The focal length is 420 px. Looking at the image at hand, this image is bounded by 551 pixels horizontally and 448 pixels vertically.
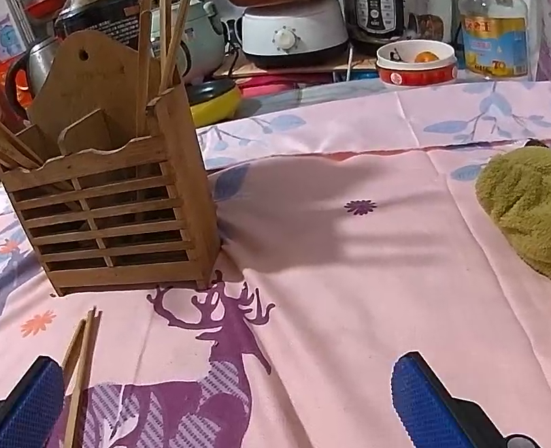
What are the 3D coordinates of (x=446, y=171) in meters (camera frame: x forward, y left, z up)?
(0.364, -0.159, 0.049)

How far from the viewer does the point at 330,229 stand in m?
0.32

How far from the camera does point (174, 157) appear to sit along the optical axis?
0.26 metres

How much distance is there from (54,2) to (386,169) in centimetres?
204.8

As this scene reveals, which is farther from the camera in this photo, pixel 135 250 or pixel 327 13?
pixel 327 13

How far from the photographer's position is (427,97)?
48.8 cm

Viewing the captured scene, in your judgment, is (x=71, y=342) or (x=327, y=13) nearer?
(x=71, y=342)

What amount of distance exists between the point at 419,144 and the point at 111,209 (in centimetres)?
30.9

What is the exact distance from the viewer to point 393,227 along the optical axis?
30.9cm

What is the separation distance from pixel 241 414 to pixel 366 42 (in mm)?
777

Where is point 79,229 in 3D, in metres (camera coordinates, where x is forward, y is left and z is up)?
(0.291, 0.146, -0.003)

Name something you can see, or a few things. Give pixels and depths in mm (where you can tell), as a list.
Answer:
- slatted wooden utensil holder (120, 222): 284 mm
- bowl (415, 64)

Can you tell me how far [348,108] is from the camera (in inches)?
19.88

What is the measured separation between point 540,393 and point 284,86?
740 millimetres

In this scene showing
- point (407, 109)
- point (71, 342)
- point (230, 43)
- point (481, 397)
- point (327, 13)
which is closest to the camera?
point (481, 397)

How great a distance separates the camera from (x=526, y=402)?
0.554 ft

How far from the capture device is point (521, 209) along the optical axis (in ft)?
0.76

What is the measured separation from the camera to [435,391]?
9.1 cm
